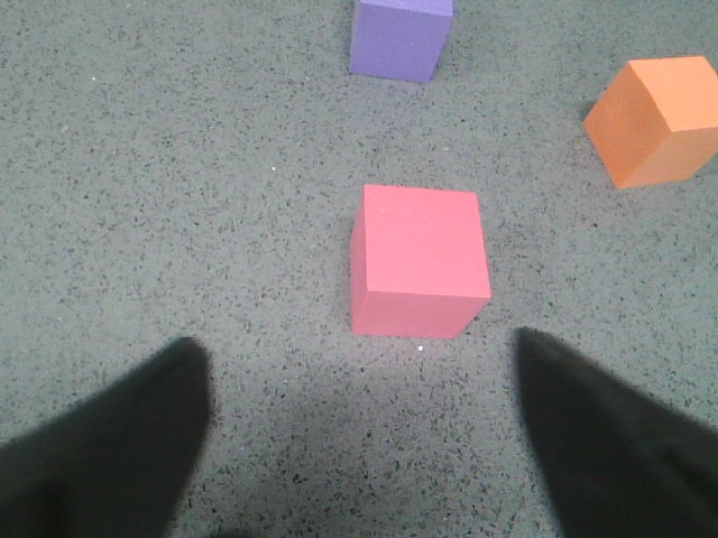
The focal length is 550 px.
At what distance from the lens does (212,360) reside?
286 millimetres

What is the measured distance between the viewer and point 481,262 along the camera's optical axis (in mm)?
267

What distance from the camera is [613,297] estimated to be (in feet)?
1.116

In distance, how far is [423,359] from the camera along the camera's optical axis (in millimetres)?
303

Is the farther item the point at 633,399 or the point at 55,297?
the point at 55,297

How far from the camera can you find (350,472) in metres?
0.270

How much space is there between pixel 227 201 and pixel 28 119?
13.4cm

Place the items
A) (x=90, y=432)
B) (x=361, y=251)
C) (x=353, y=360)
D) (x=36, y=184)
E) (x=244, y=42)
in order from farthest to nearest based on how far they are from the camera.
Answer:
(x=244, y=42) → (x=36, y=184) → (x=353, y=360) → (x=361, y=251) → (x=90, y=432)

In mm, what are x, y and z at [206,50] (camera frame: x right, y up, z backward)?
(-108, 137, -392)

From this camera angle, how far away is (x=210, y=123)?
0.361 meters

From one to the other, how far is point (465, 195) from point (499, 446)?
5.17 inches

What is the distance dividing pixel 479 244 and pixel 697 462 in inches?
8.18

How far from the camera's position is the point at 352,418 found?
28.3 cm

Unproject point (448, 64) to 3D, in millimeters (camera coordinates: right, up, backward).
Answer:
(67, 137, -421)

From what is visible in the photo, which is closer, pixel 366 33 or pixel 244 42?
pixel 366 33

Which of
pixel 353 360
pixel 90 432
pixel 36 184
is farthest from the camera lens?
pixel 36 184

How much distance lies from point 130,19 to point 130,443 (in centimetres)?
39.2

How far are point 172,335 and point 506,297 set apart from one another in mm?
191

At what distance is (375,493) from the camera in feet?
0.875

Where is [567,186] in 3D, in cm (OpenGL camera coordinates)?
(14.2, 3.9, -37.9)

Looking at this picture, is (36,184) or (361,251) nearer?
(361,251)

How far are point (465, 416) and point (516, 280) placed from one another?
0.299ft

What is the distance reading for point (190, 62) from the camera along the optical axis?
38.5 centimetres
